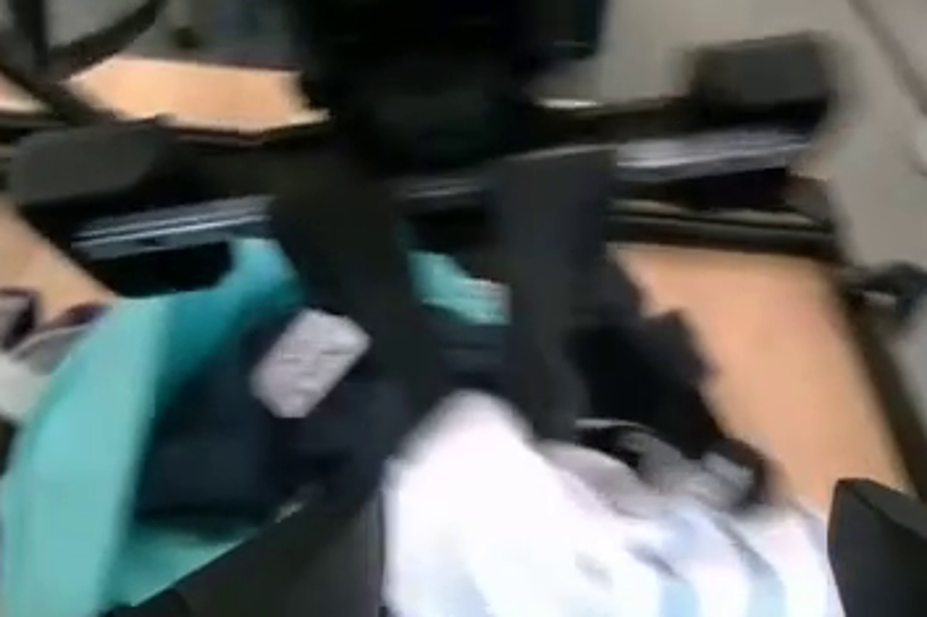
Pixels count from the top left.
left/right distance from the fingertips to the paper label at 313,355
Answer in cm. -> left: 11.1 centimeters
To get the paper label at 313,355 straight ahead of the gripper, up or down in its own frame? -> down
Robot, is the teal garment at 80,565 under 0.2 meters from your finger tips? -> no
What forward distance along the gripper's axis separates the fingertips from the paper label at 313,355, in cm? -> ~27.8 centimeters
